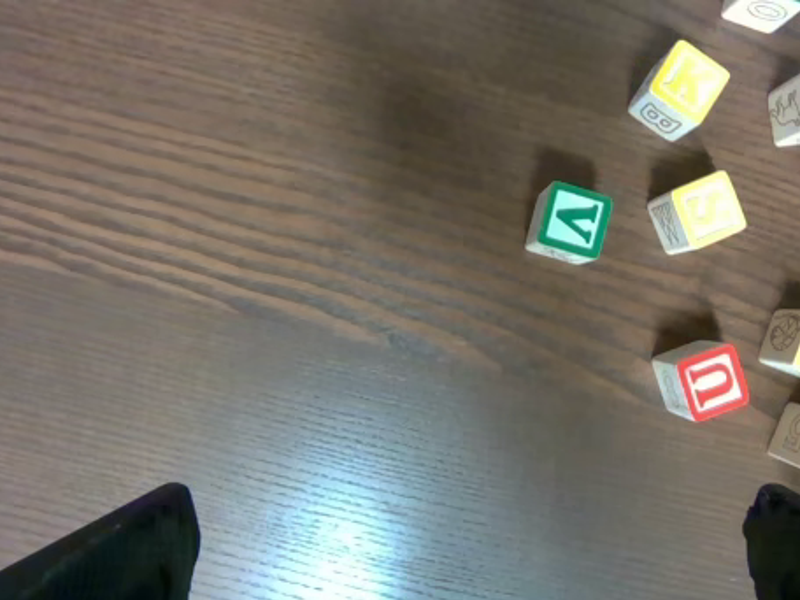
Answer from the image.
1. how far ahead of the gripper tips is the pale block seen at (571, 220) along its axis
Something like 18.5 centimeters.
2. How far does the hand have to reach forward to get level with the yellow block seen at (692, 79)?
Approximately 21.8 centimeters.
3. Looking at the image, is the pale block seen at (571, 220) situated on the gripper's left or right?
Going by the photo, right.
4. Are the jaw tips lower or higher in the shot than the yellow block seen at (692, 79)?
In the shot, the jaw tips appear lower than the yellow block seen at (692, 79).
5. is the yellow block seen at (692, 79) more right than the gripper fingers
yes
